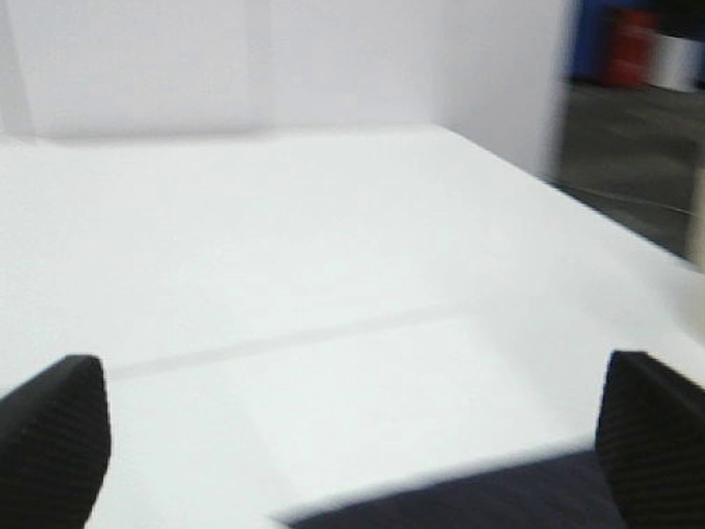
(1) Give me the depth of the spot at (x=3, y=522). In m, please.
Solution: 0.089m
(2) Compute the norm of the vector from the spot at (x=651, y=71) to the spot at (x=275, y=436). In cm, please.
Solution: 582.8cm
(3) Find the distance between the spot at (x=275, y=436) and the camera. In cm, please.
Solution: 60.0cm
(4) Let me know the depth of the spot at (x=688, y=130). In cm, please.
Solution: 449.3cm
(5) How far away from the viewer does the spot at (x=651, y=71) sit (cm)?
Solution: 557.1cm
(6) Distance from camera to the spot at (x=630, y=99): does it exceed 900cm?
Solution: no
